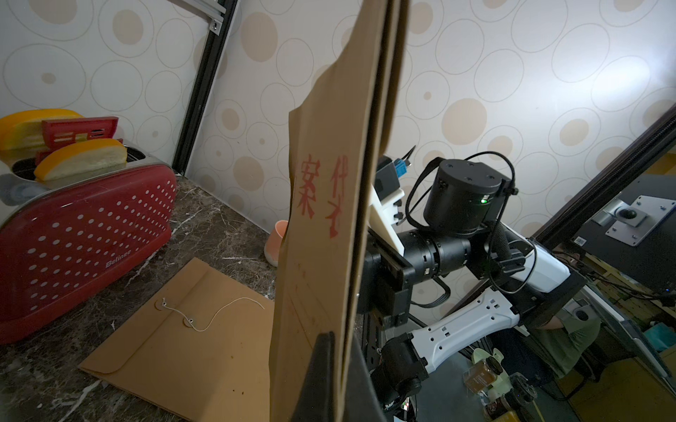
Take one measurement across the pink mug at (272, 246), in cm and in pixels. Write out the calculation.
Actual span ≈ 10.9 cm
Opposite edges: (269, 263), (279, 221)
Apparent span = √((279 - 269)² + (263 - 221)²) = 43 px
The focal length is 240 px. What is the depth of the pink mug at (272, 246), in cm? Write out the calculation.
Depth = focal length × actual span / apparent span = 240 × 10.9 / 43 = 60.8 cm
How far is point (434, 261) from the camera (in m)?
0.25
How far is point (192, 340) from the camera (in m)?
0.41
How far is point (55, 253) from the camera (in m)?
0.28
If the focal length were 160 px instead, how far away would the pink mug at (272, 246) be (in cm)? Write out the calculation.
Depth = focal length × actual span / apparent span = 160 × 10.9 / 43 = 40.6 cm
